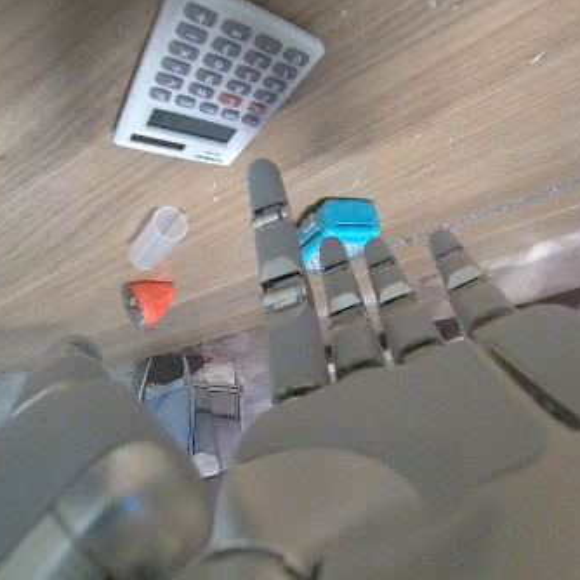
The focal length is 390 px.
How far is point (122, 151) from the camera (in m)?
0.19
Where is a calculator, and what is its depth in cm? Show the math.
Location: (228, 58)
Edges: (143, 55), (277, 109)
Span in pixels = sqrt((277 - 143)**2 + (109 - 55)**2) = 144 px
Physical span ~ 5.5 cm
Distance = focal length * physical span / span in pixels = 390 * 5.5 / 144 = 14.9 cm
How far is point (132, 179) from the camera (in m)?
0.21
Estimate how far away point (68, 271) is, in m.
0.33
